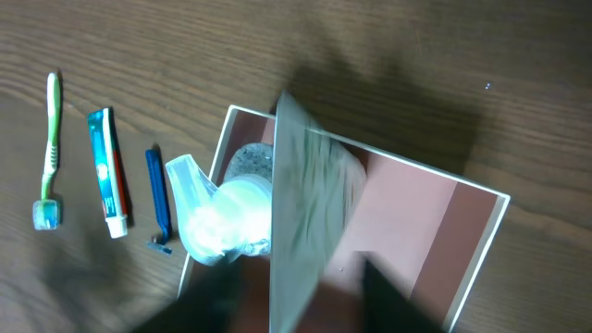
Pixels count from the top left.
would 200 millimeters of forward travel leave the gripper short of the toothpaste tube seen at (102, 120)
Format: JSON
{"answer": true}
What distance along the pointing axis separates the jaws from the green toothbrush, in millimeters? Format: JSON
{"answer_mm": 237}
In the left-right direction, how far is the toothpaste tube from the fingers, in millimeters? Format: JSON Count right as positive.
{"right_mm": -219}
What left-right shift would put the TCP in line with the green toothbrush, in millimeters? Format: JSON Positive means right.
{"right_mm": -305}
